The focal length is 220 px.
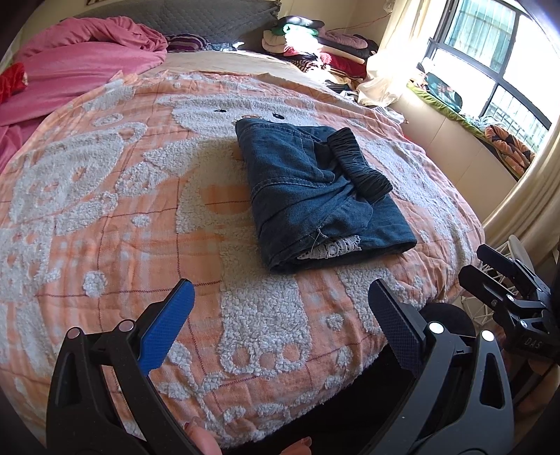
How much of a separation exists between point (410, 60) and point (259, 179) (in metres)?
2.175

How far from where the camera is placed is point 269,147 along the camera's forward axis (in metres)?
0.194

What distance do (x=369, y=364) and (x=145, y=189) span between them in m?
0.298

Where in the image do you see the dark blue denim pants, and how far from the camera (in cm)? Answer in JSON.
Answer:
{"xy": [315, 195], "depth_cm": 16.3}

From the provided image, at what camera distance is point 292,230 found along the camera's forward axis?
0.147 m

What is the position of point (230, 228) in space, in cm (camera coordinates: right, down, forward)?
(-4.3, 0.4, 18.8)

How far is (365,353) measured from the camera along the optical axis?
6.61 inches

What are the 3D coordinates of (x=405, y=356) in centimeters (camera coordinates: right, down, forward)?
(5.0, 5.2, 6.2)

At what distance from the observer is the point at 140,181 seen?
20.0 centimetres

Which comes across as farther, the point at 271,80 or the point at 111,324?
the point at 271,80

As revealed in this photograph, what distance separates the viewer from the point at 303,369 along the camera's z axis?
5.54 inches

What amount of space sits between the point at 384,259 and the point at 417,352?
0.580 feet

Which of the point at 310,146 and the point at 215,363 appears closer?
the point at 215,363

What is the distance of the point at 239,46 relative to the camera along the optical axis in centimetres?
145.2

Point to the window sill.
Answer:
(455, 116)

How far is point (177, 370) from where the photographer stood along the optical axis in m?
0.111

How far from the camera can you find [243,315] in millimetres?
147

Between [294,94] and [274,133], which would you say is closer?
[274,133]

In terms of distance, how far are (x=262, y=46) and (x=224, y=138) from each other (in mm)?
1968
